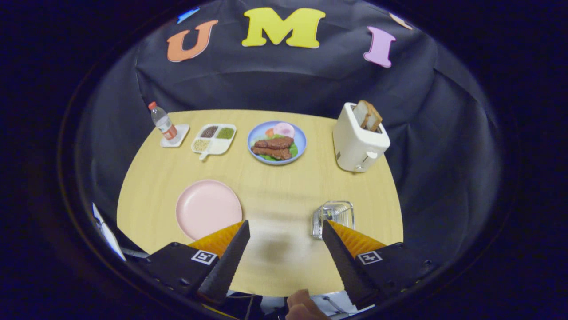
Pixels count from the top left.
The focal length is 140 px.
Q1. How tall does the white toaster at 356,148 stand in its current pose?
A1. around 16.5 cm

